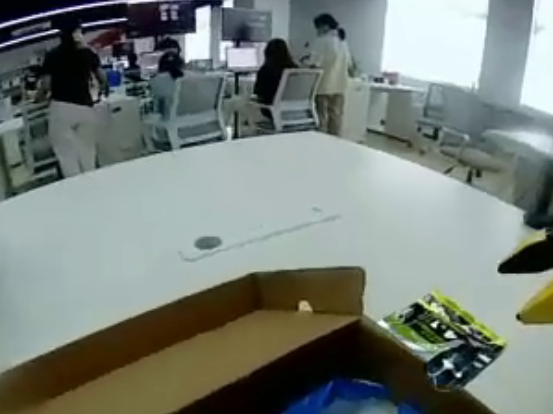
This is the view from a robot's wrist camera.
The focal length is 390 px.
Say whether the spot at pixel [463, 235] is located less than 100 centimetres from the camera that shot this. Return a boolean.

True

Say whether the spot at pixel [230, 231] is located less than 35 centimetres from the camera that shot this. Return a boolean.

False

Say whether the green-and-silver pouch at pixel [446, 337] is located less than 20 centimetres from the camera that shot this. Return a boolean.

False

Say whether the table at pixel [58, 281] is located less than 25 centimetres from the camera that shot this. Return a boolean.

False

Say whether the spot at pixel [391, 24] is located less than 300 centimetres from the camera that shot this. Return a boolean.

False

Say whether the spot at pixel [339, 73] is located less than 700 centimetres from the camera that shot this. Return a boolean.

True

